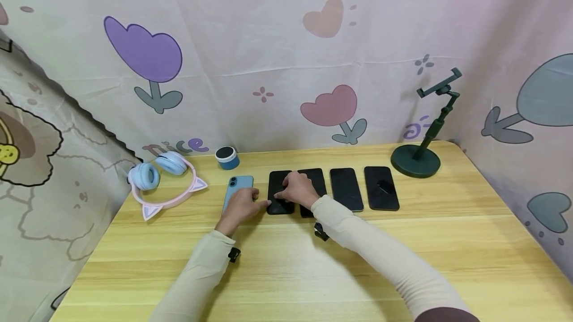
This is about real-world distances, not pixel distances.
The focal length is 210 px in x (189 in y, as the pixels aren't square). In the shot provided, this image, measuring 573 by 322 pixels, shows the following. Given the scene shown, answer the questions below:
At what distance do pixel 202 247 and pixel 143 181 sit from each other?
334 millimetres

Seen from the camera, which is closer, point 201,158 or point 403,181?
point 403,181

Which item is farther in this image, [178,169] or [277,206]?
[178,169]

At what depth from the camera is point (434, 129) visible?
0.493m

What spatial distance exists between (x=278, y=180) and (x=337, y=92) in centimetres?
30.6

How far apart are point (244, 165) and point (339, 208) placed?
1.180 ft

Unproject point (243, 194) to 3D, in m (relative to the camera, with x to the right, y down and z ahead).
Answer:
(-0.111, 0.087, 0.475)

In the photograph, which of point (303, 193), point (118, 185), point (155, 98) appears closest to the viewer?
point (303, 193)

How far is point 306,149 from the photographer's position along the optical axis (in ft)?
2.234

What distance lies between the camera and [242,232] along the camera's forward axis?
0.497m

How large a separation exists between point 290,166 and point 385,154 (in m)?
0.295

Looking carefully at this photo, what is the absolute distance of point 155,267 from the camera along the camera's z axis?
459mm

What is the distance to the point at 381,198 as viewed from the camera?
3.255 feet

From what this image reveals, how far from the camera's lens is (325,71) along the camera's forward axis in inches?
18.92

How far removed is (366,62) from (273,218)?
46.6cm

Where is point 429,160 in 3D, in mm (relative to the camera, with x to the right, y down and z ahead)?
(381, 2, 575)

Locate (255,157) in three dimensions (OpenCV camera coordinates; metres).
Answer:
(-0.118, -0.011, 0.678)

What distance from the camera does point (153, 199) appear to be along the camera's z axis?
57.0 cm

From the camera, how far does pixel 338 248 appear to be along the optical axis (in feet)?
1.526

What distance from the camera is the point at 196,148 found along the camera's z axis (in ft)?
2.200

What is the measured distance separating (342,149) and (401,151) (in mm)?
174

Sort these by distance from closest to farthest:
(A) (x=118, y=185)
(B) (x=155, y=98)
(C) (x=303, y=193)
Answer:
(C) (x=303, y=193) → (B) (x=155, y=98) → (A) (x=118, y=185)

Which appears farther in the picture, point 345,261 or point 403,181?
point 403,181
